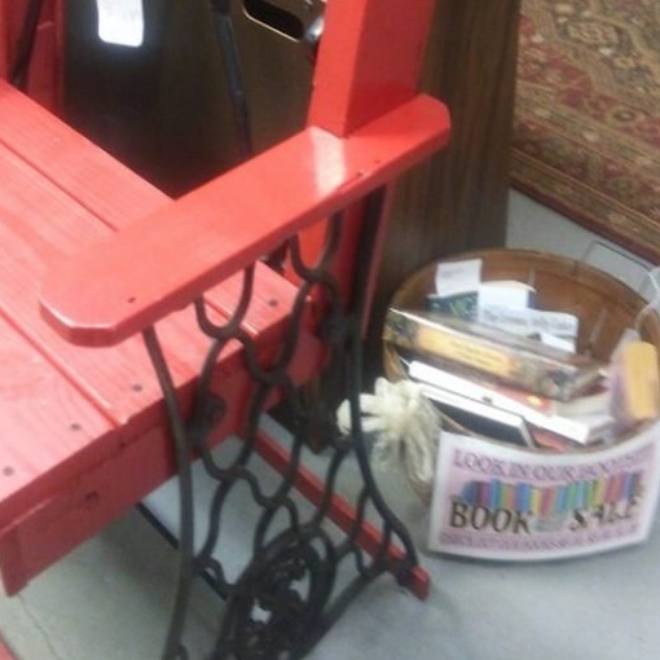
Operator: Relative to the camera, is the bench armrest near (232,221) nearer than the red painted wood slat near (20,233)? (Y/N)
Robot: Y
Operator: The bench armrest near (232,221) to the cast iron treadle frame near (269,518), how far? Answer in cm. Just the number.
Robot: 35
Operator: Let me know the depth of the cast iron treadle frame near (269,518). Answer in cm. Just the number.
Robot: 139
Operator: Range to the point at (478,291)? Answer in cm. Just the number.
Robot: 189
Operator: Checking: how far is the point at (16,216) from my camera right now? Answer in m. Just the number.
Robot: 1.51
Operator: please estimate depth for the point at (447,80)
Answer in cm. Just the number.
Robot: 178
